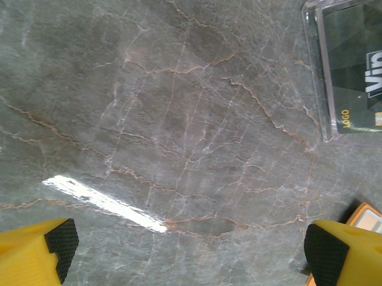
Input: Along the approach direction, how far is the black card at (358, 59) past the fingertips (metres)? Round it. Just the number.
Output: 0.08
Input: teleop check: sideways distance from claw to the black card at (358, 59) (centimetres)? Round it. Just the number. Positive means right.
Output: 10
